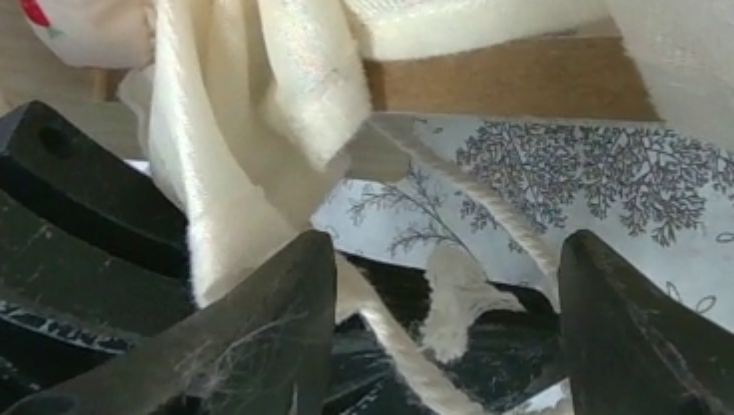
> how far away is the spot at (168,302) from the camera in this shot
6.3 in
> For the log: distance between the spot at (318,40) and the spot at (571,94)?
1.7 in
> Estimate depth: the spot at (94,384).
3.5 in
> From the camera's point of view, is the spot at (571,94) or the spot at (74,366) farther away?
the spot at (74,366)
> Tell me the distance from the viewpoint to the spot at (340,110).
5.7 in
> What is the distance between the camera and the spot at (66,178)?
6.6 in
